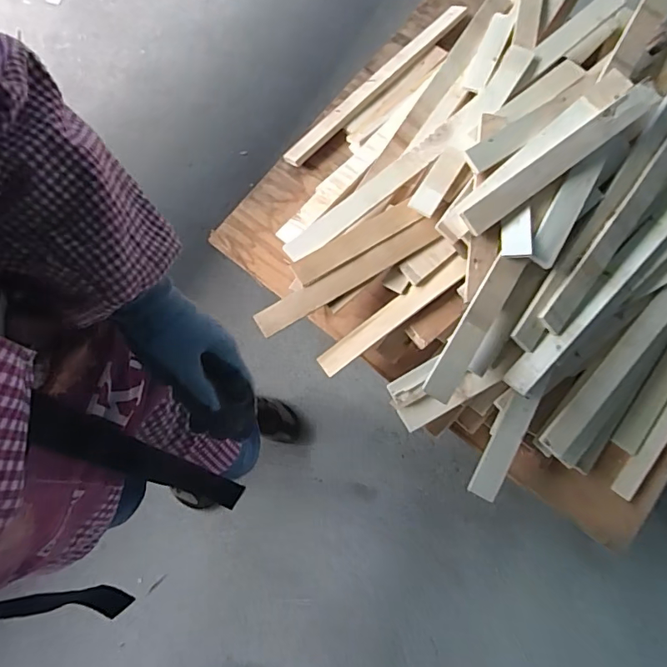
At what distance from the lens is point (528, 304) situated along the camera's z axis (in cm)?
87.5

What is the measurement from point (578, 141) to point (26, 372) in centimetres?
94.2

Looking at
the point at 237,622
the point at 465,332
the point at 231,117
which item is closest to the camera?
the point at 465,332

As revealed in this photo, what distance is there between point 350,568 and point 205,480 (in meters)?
0.66

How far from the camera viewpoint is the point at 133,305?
322 mm

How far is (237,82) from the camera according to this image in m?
1.36

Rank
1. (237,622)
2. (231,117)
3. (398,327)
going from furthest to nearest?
(231,117) > (237,622) > (398,327)

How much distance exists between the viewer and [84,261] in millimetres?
278

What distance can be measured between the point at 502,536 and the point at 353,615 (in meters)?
0.36

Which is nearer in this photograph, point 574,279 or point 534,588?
point 574,279

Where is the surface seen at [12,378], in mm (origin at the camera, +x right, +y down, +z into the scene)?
(-143, 20, 215)

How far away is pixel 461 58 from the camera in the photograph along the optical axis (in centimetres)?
109.6

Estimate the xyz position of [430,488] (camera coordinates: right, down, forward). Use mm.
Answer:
(220, 350, 1090)

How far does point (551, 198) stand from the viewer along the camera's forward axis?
0.88 m

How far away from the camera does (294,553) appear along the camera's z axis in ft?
3.47

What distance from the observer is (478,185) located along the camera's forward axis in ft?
2.91

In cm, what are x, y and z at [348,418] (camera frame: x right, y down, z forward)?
(3.6, 20.2, 114.1)

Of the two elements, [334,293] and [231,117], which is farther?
[231,117]

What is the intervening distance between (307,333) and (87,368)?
807 millimetres

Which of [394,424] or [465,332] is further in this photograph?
[394,424]

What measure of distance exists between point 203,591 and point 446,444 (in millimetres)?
626

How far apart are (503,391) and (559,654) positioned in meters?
0.58

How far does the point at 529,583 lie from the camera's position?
1.02m
